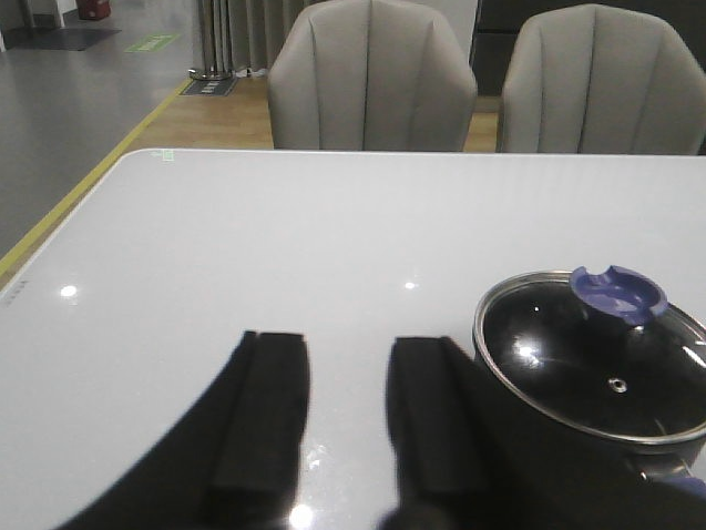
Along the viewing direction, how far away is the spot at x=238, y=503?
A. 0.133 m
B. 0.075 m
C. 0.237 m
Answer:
B. 0.075 m
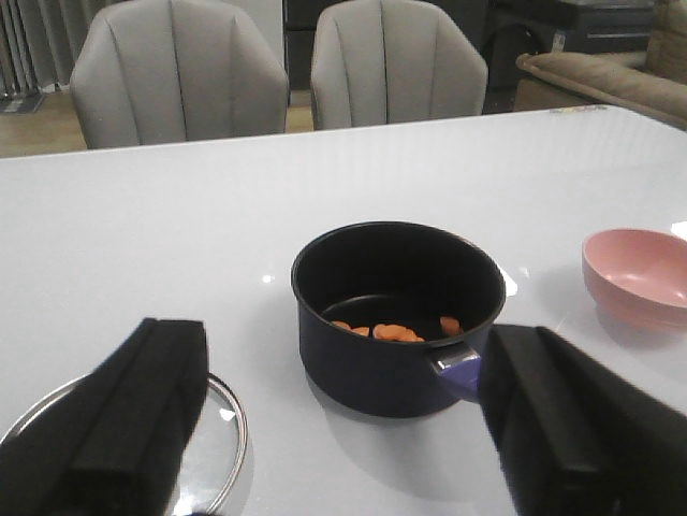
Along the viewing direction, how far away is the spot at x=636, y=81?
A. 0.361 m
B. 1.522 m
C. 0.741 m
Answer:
B. 1.522 m
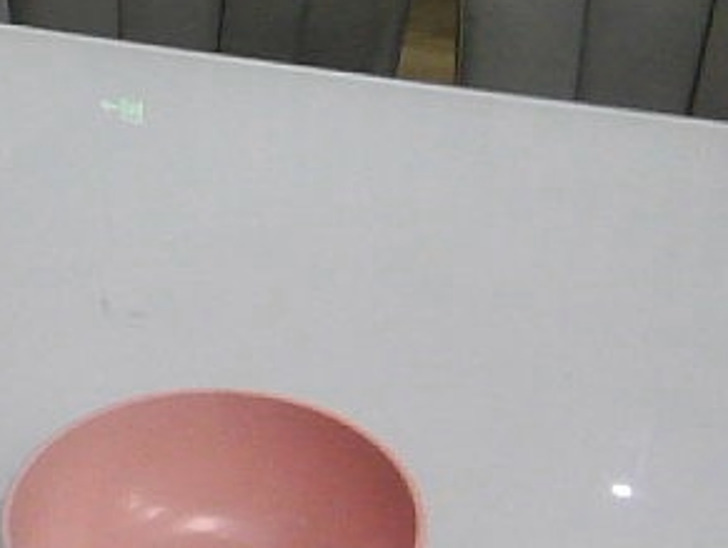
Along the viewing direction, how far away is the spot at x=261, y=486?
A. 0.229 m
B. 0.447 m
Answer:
B. 0.447 m
